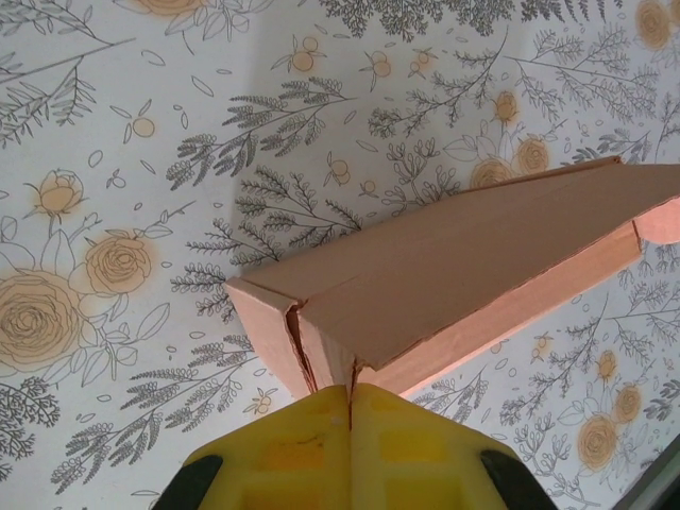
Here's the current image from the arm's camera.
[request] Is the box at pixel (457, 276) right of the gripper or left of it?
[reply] My answer: right.
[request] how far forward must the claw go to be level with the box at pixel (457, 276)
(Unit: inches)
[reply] 1.6 inches ahead.
